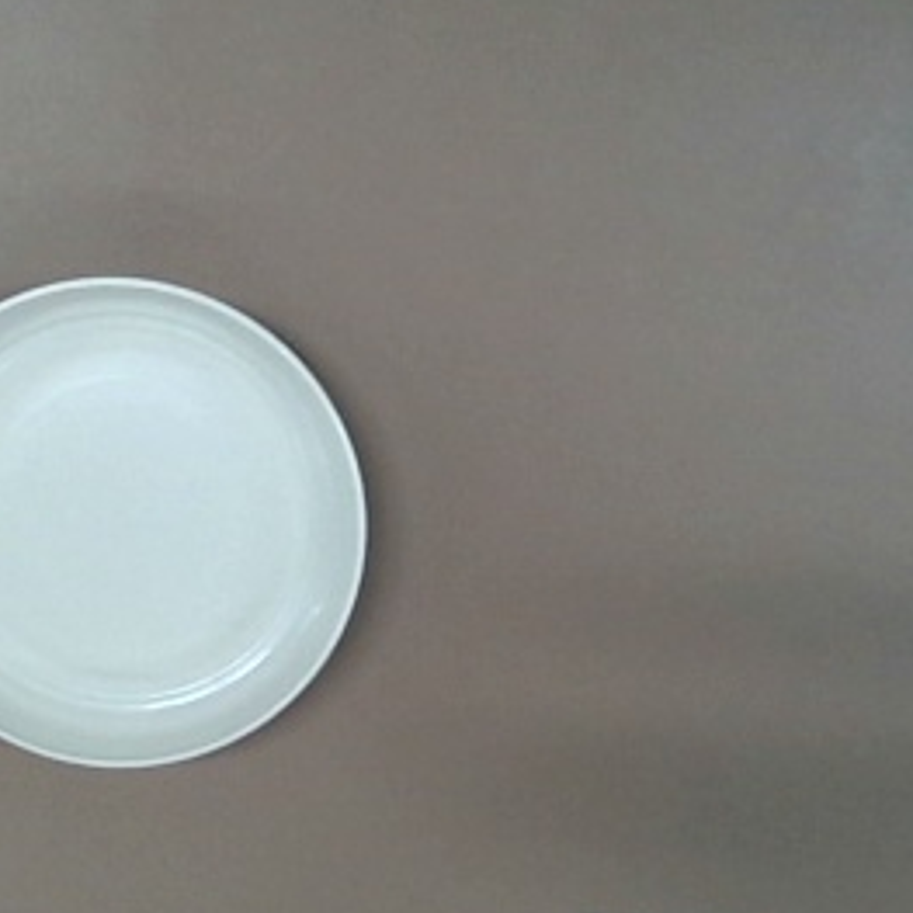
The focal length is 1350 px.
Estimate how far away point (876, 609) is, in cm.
55.6
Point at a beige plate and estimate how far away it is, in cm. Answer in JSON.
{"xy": [119, 518], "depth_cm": 55.3}
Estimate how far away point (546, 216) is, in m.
0.54
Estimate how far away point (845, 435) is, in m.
0.55
